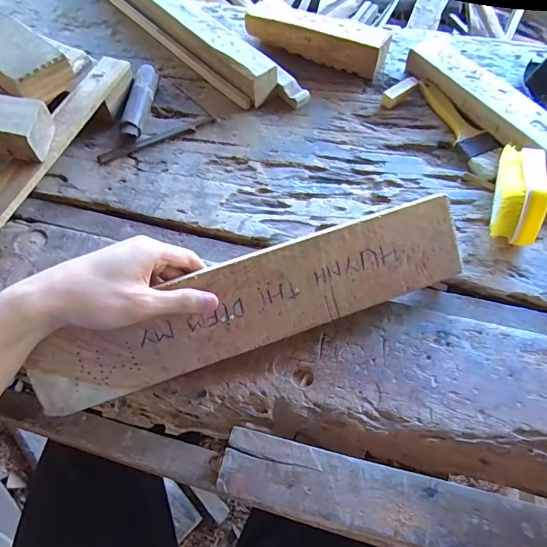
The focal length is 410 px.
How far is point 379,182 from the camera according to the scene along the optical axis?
491mm

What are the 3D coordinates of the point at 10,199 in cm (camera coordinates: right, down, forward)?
(-27.9, -7.8, 43.1)

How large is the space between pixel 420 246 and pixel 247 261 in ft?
0.539

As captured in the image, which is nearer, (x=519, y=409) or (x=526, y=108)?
(x=519, y=409)

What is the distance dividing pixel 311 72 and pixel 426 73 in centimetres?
15.5

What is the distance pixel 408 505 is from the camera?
312 mm

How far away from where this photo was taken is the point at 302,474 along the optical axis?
0.325 m

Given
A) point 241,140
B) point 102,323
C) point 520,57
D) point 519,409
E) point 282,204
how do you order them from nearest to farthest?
point 102,323 → point 519,409 → point 282,204 → point 241,140 → point 520,57

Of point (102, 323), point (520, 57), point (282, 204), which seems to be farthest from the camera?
point (520, 57)

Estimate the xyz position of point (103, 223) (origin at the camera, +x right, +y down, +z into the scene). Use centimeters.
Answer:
(-19.9, -5.9, 47.8)

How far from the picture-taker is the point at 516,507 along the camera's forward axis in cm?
30.8

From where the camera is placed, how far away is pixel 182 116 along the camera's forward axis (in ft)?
1.833

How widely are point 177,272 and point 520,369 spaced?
31.7cm

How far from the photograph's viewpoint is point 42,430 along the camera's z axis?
0.375 meters

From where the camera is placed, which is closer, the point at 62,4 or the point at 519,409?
the point at 519,409

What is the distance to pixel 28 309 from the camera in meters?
0.277

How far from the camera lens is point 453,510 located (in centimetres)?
30.9

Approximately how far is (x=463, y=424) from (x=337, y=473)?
114mm

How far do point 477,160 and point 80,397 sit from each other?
19.24 inches

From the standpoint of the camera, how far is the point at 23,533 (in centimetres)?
47.4

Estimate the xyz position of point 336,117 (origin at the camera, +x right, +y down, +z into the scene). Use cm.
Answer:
(8.2, -20.4, 54.3)

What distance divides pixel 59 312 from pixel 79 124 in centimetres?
29.2

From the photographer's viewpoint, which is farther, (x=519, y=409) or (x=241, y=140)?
(x=241, y=140)
